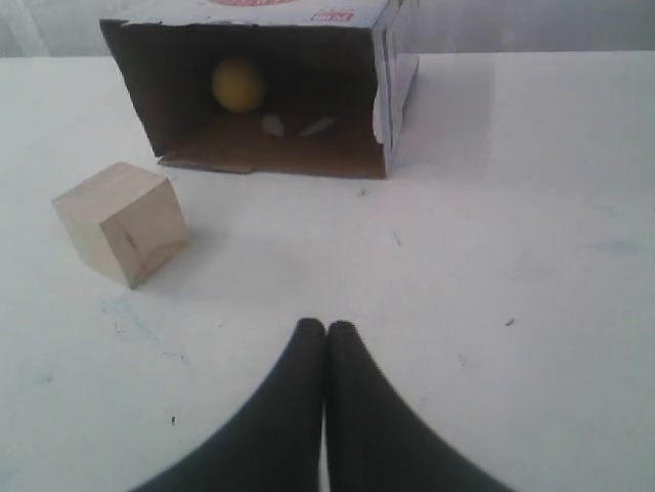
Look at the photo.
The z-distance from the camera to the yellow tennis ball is 55.5 cm.
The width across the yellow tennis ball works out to 6.0 cm.
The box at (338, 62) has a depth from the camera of 60.4 cm.
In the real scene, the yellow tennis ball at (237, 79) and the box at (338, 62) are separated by 12.6 cm, point to point.
